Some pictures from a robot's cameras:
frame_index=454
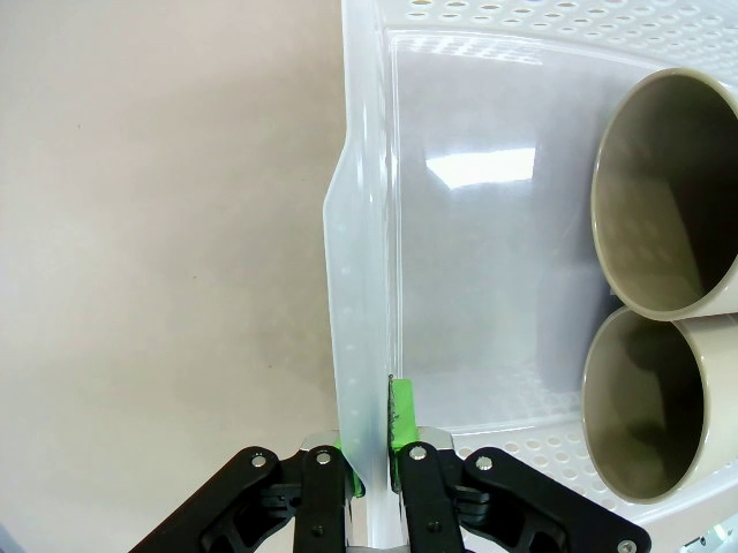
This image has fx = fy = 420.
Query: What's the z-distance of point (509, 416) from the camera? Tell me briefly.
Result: Roughly 195 mm from the viewpoint.
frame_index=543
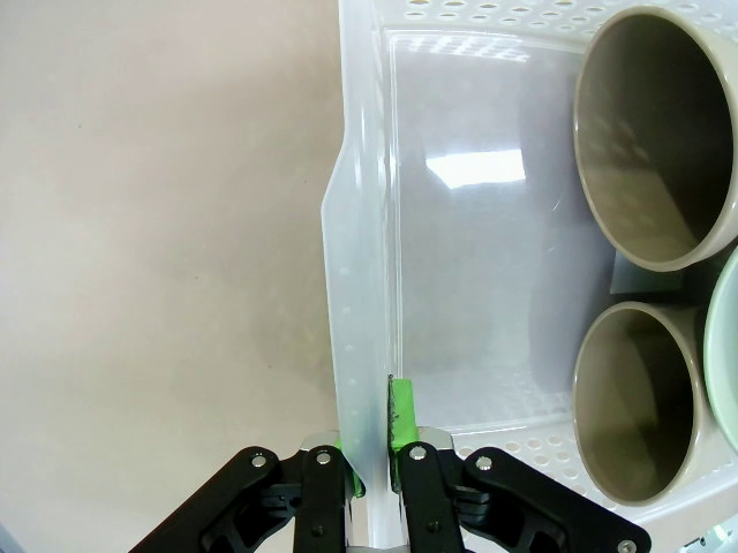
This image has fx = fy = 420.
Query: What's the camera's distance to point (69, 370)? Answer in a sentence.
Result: The camera is 186 mm from point (69, 370).
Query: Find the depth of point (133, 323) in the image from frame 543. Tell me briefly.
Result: Approximately 176 mm.
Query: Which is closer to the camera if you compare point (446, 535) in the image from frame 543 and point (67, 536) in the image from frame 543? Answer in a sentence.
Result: The nearer one is point (446, 535) in the image from frame 543.
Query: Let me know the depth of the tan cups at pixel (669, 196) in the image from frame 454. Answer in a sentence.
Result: Its depth is about 149 mm.
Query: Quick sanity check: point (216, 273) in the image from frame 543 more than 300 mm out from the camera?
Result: No
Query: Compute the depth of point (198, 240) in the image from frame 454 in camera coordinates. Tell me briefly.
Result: Estimated at 163 mm.
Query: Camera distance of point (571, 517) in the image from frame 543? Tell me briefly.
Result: Approximately 72 mm.
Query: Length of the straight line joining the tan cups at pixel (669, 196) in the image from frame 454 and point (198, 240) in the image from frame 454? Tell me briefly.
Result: About 205 mm apart.
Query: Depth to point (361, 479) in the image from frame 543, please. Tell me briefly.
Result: 103 mm or so.
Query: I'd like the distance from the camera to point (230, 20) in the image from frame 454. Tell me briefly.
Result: 133 mm, roughly.
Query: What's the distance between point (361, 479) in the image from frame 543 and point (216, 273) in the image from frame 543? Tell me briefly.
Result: Just about 106 mm.
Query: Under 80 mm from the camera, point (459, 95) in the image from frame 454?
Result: No
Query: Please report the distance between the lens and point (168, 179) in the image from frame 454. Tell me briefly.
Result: 154 mm or so.
